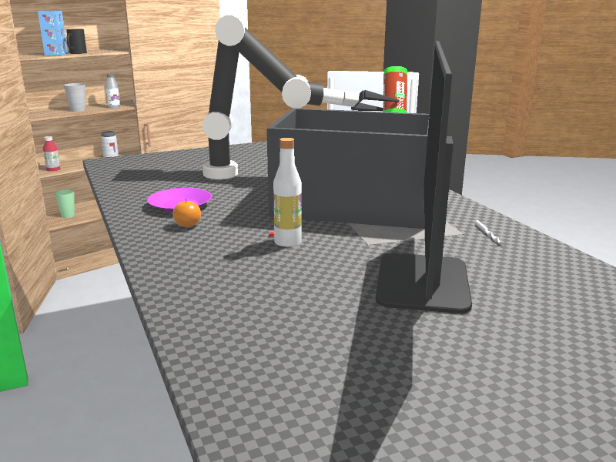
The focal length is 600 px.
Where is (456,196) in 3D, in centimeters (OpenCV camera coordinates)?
(40.4, -9.3, 162.8)

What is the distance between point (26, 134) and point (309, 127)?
134.1cm

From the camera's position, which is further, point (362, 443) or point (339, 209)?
point (339, 209)

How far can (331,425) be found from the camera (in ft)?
2.54

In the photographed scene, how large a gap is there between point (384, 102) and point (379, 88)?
3.646ft

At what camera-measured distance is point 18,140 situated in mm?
2275

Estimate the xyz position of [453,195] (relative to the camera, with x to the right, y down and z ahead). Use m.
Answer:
(0.397, -0.095, 1.634)

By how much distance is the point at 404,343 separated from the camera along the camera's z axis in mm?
954

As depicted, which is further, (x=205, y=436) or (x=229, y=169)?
(x=229, y=169)

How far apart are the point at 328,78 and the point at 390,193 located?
5.064ft

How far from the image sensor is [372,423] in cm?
77.9

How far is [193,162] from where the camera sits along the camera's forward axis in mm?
1943

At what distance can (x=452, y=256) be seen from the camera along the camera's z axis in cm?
126.4

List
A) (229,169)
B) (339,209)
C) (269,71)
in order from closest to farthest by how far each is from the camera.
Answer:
(339,209) → (269,71) → (229,169)

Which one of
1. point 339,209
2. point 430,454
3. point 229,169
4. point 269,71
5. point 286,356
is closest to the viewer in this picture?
point 430,454

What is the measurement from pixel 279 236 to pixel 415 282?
1.087 feet

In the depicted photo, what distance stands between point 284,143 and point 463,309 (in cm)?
49.2

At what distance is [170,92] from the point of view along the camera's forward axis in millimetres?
2728

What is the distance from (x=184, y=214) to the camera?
137.9cm

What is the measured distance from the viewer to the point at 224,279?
1.16m

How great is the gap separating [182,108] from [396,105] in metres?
1.39

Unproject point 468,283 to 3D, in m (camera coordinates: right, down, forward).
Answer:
(0.302, 0.099, 1.130)
